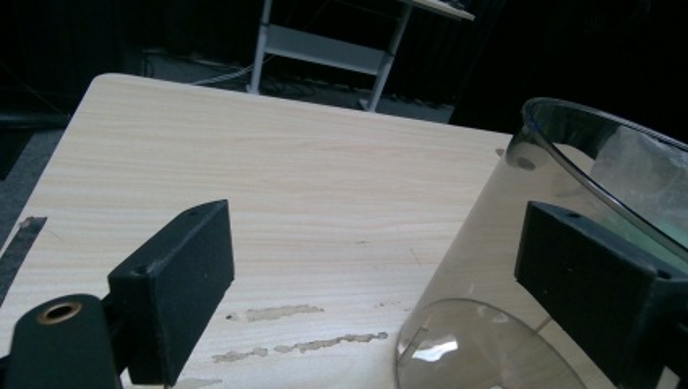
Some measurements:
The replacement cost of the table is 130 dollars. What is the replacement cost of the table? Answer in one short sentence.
The replacement cost of the table is 130 dollars.

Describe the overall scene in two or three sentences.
A light wood-grain tabletop with some worn, stained patches fills much of the view, and a clear, see-through container stands on the right. Two dark gripper jaws reach in from the left and right. The background is dark, with part of another table or stand visible at the top.

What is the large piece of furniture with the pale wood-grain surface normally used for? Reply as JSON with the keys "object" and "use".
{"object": "table", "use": "holding or working on things placed on its surface"}

More than 6.3 inches between the camera and the surface at <206, 132>? (Y/N)
Y.

Range to the container near <479, 258>, in inches? Digits only.
5.8

